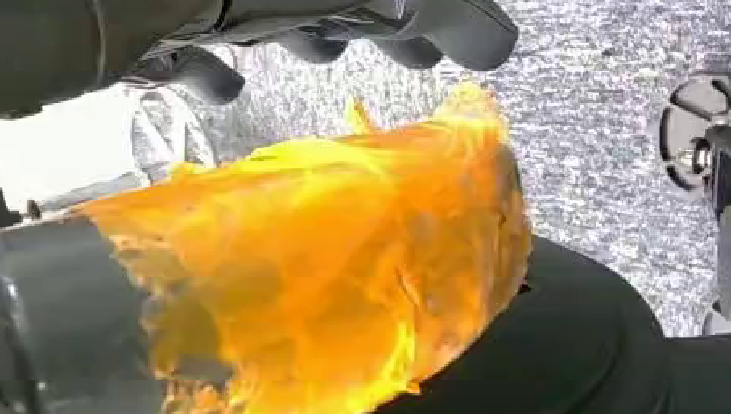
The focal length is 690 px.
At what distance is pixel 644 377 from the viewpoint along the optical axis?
10.4 cm

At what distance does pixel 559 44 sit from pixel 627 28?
0.060 meters

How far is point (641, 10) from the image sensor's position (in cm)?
54.9

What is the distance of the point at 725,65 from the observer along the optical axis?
51.9 centimetres

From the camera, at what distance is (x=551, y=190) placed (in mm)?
653

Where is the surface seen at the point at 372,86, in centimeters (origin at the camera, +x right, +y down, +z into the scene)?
(0.6, -12.7, 73.3)

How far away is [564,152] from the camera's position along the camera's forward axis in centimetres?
63.3

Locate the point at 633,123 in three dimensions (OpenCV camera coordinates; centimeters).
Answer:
(21.9, -6.9, 58.1)

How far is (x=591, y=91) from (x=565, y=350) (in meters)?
0.530

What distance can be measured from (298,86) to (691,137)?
0.441 m

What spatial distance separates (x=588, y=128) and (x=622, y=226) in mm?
92

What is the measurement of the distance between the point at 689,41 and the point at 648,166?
105 mm

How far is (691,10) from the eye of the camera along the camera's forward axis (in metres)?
0.524

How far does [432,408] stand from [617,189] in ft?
1.830

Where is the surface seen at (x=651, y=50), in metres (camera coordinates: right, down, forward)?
(0.222, -0.122, 0.554)

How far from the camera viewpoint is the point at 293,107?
834 mm

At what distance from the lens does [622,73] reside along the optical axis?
0.574 meters

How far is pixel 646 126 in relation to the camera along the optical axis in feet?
1.885
